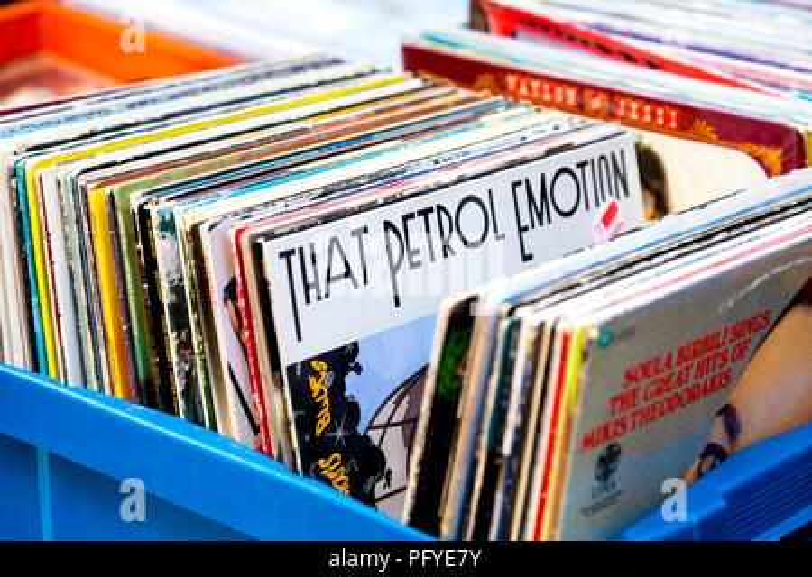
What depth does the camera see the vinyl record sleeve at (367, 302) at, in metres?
1.404 metres
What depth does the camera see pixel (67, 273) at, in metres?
1.480 metres
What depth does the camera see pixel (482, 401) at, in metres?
1.232 metres
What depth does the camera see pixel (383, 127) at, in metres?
1.580 metres
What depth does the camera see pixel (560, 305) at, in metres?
1.214 metres
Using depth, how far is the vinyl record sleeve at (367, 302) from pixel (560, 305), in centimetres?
22.9 centimetres
